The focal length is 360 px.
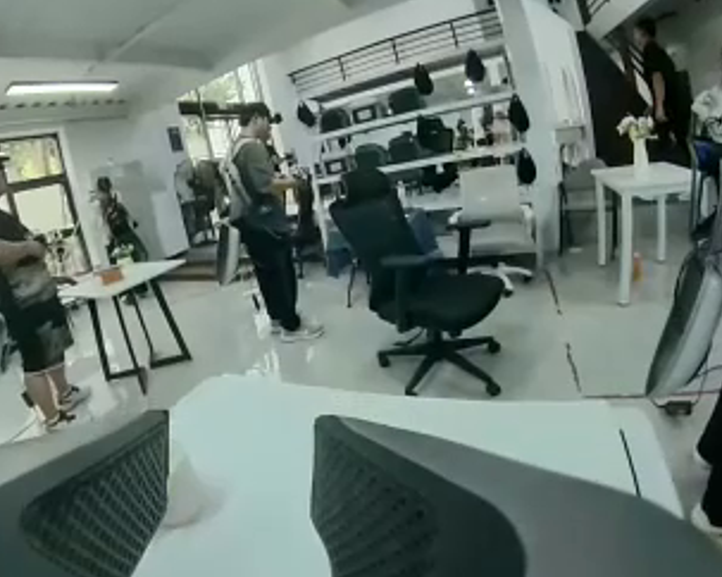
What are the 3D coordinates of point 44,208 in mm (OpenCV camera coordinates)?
(-4341, -1050, 3674)

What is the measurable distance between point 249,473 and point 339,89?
3390 millimetres

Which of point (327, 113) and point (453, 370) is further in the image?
point (327, 113)

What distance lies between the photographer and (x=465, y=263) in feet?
6.407

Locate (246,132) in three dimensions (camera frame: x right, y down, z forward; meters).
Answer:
(-0.693, -1.001, 2.093)

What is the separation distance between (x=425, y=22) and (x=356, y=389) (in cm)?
827.1

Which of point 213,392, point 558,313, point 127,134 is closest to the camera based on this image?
point 213,392

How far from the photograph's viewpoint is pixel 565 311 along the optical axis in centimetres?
233.2

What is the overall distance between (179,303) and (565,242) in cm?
387.6

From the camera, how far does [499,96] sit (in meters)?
2.651

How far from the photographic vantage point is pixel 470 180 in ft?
9.412

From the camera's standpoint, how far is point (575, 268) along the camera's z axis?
289.3 centimetres

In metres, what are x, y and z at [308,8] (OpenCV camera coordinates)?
(-0.368, -2.874, 3.104)

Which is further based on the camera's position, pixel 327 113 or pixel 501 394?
pixel 327 113

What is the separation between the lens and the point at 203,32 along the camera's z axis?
2966 mm

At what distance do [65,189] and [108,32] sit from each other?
9.430ft

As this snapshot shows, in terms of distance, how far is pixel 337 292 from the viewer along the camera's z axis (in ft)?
10.673

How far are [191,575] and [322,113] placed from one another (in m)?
3.474

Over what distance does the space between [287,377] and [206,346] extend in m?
0.902

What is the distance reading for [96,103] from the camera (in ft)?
12.649

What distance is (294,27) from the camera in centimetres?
325.3

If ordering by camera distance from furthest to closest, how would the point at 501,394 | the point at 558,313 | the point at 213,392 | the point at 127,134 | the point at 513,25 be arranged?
1. the point at 127,134
2. the point at 513,25
3. the point at 558,313
4. the point at 501,394
5. the point at 213,392

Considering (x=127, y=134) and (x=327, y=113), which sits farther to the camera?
(x=127, y=134)
